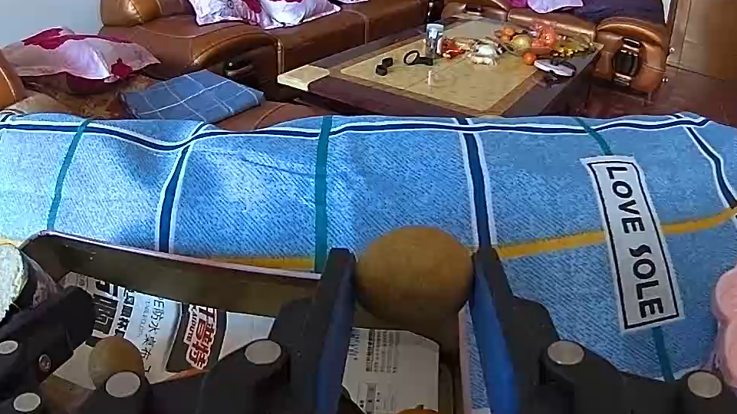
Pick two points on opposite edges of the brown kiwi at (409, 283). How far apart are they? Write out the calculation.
Actual span ≈ 2.6 cm
Endpoints: (397, 327), (426, 227)
Span in pixels = √((426 - 397)² + (327 - 227)²) = 104 px
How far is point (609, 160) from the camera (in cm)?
24.4
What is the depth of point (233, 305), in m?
0.187
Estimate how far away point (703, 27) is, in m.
3.327
